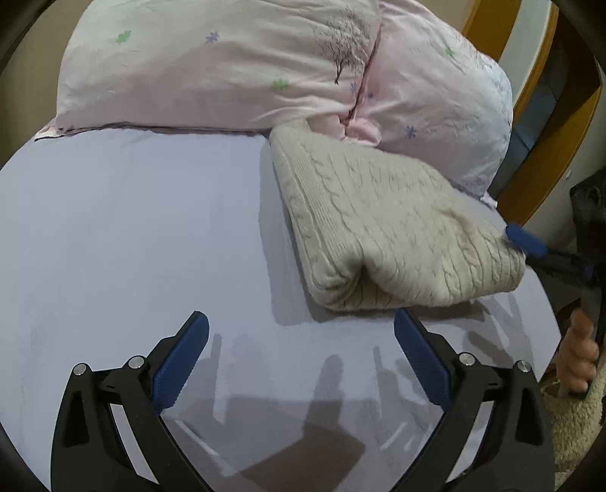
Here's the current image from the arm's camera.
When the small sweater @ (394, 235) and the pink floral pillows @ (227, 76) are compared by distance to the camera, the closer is the small sweater.
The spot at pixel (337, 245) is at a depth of 12.8 centimetres.
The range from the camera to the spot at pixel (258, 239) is 18.7 centimetres.
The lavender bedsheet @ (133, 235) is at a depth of 15.2 centimetres.
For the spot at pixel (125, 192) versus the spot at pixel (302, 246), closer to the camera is the spot at pixel (302, 246).
